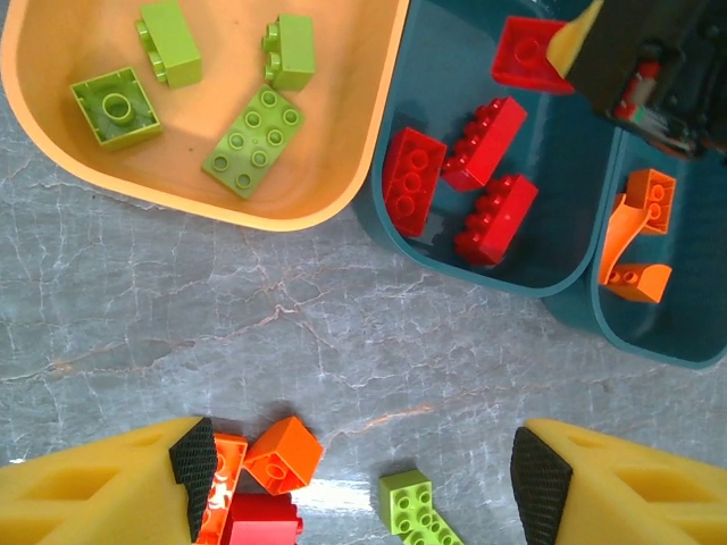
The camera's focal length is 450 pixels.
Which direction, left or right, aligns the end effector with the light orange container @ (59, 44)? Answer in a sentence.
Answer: Relative to my fingers, the light orange container is on my left.
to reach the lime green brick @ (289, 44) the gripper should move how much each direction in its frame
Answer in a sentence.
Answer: For the jaws to reach the lime green brick @ (289, 44), they need to travel 4.3 centimeters to the left, 7.9 centimeters up and 20.9 centimeters forward.
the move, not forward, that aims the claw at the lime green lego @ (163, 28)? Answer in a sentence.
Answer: Lining the jaws up with the lime green lego @ (163, 28) requires a translation of 10.3 centimeters to the left and 8.6 centimeters up.
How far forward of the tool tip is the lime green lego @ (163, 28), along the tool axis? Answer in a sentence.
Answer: The approach-axis offset between the TCP and the lime green lego @ (163, 28) is 18.6 centimeters.
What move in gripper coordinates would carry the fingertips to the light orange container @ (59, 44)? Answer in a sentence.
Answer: In the gripper's frame, the offset from the fingertips to the light orange container @ (59, 44) is 15.0 centimeters to the left, 7.8 centimeters up and 17.2 centimeters forward.
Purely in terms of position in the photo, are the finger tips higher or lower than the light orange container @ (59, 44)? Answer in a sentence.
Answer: In the photo, the finger tips appear lower than the light orange container @ (59, 44).
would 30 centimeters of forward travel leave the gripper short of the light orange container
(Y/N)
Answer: N
